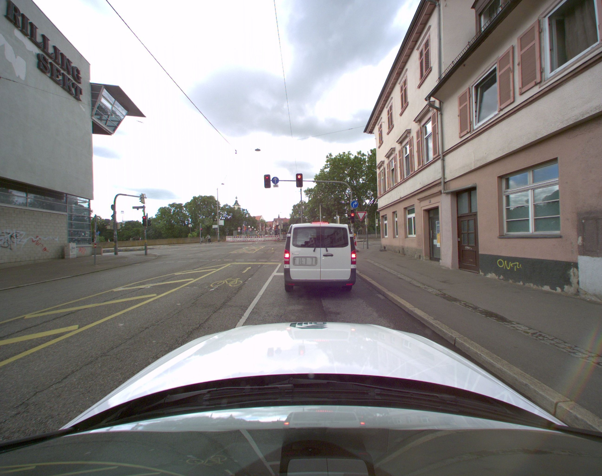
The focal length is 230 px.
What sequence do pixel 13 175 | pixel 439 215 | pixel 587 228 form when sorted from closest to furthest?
pixel 587 228 → pixel 439 215 → pixel 13 175

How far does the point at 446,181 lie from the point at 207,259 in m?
13.1

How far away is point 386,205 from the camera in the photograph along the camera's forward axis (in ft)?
55.5

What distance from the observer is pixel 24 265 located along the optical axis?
43.2 feet

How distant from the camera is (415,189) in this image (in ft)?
40.0

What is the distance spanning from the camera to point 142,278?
836 centimetres

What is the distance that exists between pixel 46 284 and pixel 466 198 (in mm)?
15995

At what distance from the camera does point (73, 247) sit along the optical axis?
16.7 meters

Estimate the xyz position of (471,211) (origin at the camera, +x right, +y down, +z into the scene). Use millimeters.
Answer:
(6114, -909, 8268)

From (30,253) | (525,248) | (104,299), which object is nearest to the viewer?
(104,299)

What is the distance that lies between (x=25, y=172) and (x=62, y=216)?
184 inches

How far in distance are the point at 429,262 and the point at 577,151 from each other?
258 inches

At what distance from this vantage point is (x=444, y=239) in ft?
31.1

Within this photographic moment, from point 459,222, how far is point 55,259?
24728 millimetres

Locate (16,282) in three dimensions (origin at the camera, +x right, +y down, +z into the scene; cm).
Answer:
(-1128, 176, 881)

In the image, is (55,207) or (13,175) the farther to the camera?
(55,207)

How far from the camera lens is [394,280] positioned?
23.4ft

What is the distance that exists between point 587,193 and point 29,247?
24874 millimetres

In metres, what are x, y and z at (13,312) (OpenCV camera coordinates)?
(-6.20, 1.59, 4.79)

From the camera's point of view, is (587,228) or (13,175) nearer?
(587,228)

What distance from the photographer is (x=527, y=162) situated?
19.4 ft

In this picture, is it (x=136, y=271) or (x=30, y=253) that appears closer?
(x=136, y=271)

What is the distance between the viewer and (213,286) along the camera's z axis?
6.83 metres
